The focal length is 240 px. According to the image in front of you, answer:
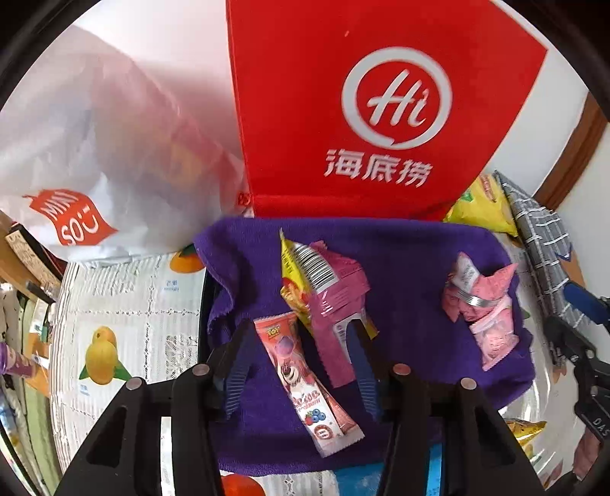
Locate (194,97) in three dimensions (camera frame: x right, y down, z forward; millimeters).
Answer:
(-122, -192, 198)

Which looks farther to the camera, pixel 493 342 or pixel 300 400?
pixel 493 342

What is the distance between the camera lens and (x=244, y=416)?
0.506 feet

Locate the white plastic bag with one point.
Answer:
(95, 153)

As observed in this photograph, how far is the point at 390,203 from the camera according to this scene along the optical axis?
0.696 ft

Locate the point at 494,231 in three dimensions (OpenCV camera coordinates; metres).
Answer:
(0.300, -0.052, 0.268)

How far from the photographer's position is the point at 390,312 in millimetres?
206

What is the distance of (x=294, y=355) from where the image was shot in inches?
6.31

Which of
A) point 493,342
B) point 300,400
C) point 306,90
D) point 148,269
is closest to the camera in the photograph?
point 306,90

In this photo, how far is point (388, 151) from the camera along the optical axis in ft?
0.528

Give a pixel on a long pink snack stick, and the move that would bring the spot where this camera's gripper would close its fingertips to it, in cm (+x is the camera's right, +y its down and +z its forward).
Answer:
(305,382), offset (0.3, 4.6, 1.8)

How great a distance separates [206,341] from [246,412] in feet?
0.217

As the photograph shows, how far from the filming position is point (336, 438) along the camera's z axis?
0.411 feet

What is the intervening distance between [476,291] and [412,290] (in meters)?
0.068

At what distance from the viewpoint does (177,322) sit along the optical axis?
0.192 m

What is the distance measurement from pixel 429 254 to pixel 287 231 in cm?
15.9

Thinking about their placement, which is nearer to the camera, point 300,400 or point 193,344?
point 300,400

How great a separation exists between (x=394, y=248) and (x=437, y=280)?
0.061 m

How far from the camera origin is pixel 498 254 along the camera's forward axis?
0.701ft
